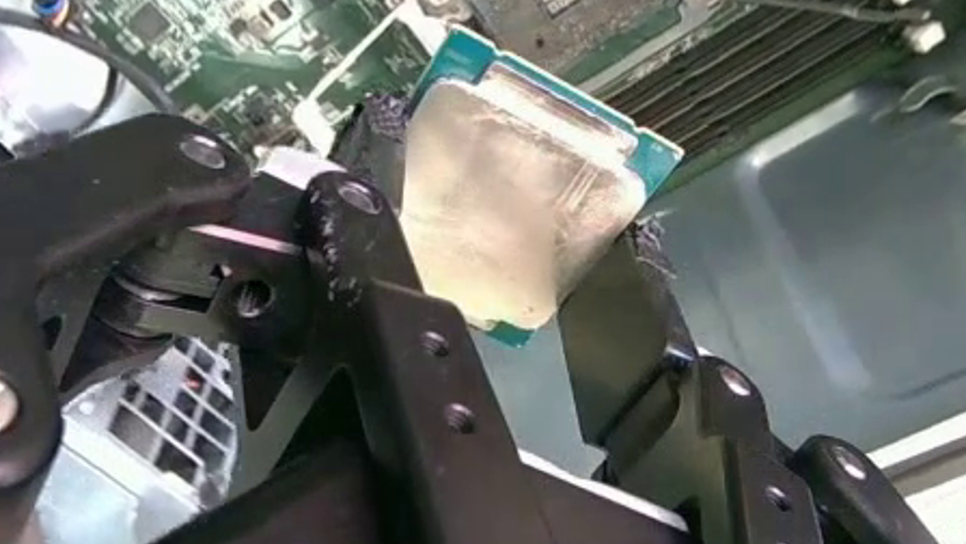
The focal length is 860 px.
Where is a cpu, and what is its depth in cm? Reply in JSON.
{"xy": [514, 188], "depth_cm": 14.4}
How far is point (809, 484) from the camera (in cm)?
10.9
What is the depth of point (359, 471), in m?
0.08
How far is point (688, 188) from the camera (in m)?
0.32
